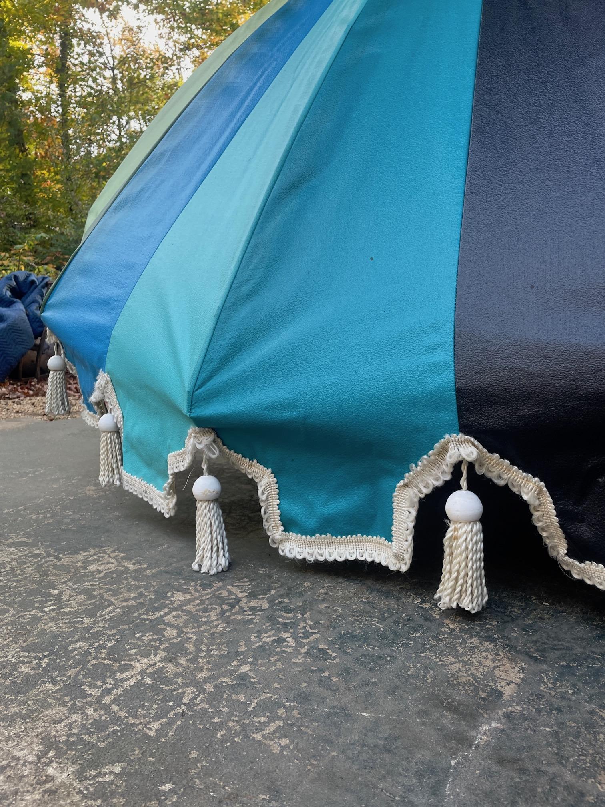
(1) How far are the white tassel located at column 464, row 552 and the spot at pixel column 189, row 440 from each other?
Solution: 11 inches
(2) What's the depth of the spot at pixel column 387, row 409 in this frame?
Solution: 38 inches
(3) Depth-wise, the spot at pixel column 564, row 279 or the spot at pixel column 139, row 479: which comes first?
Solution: the spot at pixel column 564, row 279
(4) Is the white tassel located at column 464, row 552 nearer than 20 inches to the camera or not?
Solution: no
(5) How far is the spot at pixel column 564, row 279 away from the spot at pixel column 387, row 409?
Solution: 7 inches
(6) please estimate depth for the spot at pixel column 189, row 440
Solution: 41 inches
